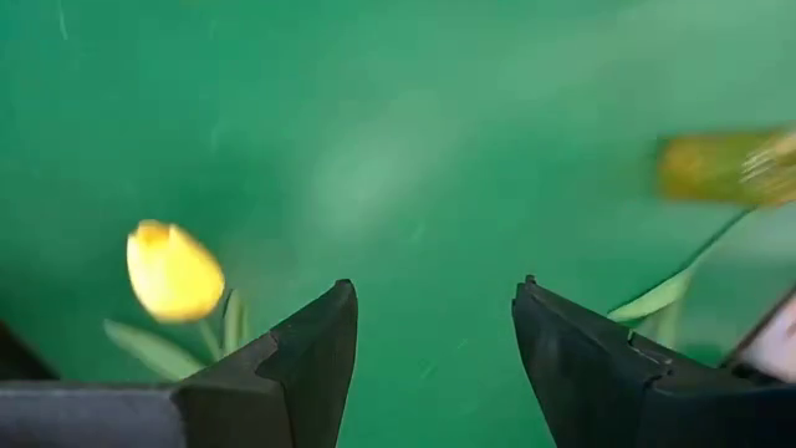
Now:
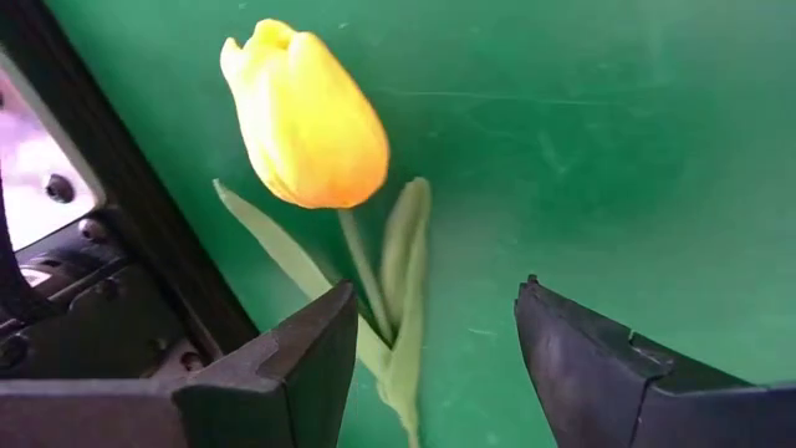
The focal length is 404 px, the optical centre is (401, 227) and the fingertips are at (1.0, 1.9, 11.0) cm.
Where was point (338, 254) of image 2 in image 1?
[196, 351]
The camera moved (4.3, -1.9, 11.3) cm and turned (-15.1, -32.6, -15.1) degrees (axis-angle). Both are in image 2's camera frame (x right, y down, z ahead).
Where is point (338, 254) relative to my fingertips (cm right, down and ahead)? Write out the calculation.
Same point in image 1: (196, 351)
Lens distortion: small
Corrected for the turn = (196, 351) rotated by (15.1, 32.6, 15.1) degrees = (434, 211)
Disparity in x = 434 − 338 = 96 px
Pixels from centre = 434 − 401 = 33 px
Depth = (focal length × move right − pixels from centre × move ahead) / disparity = (404 × 4.3 − 33 × 11.3) / 96 = (1737.2 − 372.9) / 96 = 1364.3 / 96 = 14.2 cm
Right of the camera = (x − centre x) × depth / focal length = (338 − 401) × 14.2 / 404 = -2.2 cm
Down from the camera = (y − centre y) × depth / focal length = (254 − 227) × 14.2 / 404 = 0.9 cm
From the fingertips = (right, down, depth) − fingertips = (-2.2, 0.9, 14.2) − (1.0, 1.9, 11.0) = (-3.2, -1.0, 3.2) cm
Between the fingers? no
